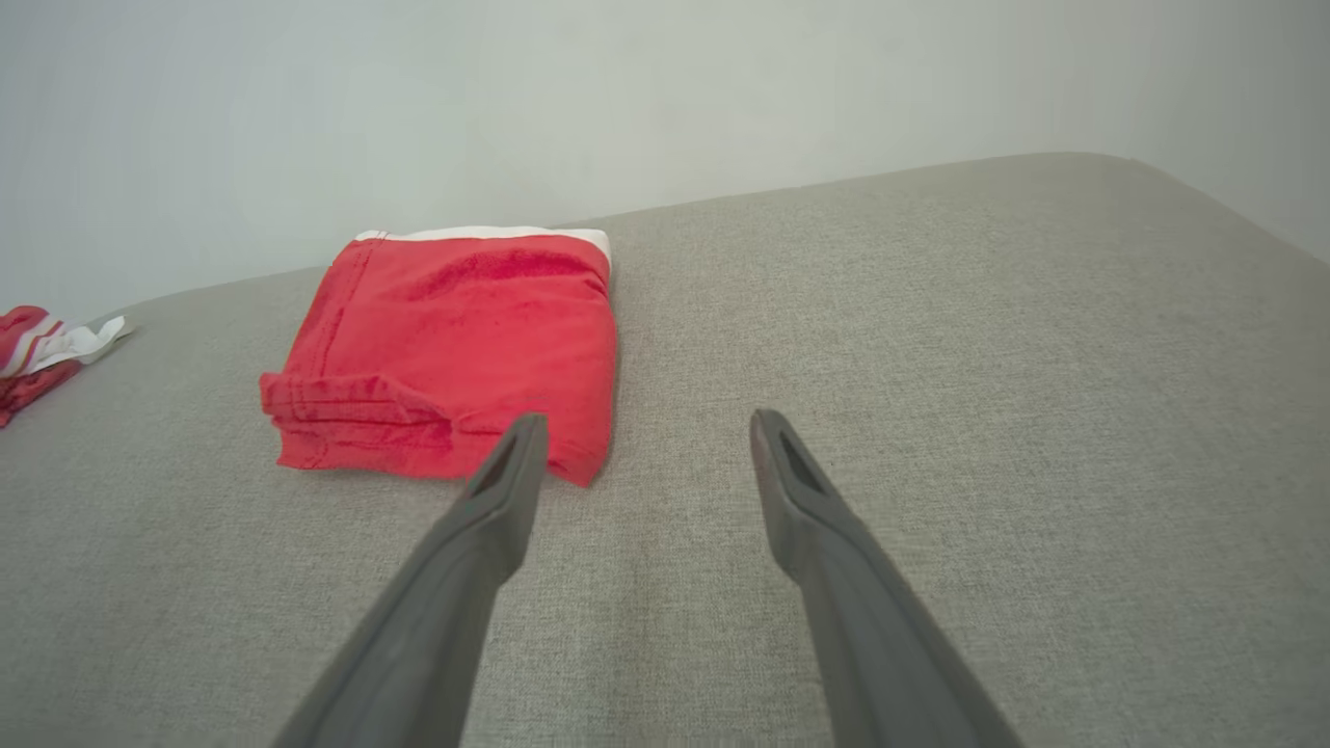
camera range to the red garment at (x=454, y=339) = 25 centimetres.
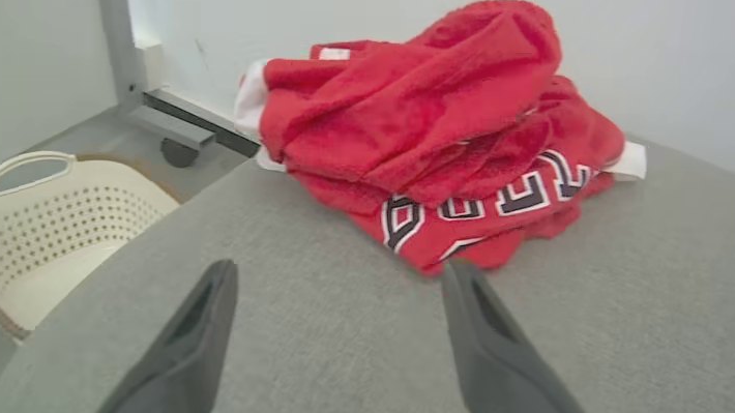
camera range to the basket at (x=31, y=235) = 67 centimetres.
